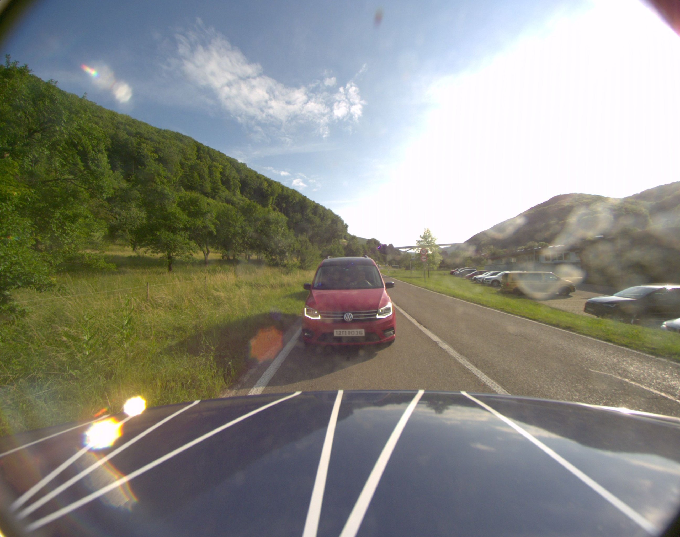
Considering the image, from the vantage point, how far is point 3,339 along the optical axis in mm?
4353

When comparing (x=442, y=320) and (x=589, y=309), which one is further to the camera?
(x=589, y=309)

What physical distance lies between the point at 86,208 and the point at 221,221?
15.4 m

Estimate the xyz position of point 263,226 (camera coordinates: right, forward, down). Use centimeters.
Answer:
(-999, 3070, -579)

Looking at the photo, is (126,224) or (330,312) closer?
(330,312)

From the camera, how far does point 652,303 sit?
986 centimetres

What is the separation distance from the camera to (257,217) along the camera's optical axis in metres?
28.9

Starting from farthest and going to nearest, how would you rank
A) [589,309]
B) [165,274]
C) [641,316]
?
1. [165,274]
2. [589,309]
3. [641,316]

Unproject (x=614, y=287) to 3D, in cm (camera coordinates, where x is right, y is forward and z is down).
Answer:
(2582, 2255, 155)

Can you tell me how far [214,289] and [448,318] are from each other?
1141 cm

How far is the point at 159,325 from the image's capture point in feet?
18.8

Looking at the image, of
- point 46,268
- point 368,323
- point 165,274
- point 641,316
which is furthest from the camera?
point 165,274

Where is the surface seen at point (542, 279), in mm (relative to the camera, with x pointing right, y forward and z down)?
(16343, 19376, 693)

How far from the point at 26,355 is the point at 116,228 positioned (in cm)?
3579

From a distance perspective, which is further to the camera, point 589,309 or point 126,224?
point 126,224

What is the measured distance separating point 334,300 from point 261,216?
26868 mm

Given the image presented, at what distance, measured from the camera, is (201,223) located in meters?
21.2

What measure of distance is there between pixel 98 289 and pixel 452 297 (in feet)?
59.4

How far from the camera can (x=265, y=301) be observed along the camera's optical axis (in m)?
10.6

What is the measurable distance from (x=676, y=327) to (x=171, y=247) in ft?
84.2

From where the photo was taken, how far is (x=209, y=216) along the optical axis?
72.1 feet

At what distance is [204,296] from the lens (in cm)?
1103

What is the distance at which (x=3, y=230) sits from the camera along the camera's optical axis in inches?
173
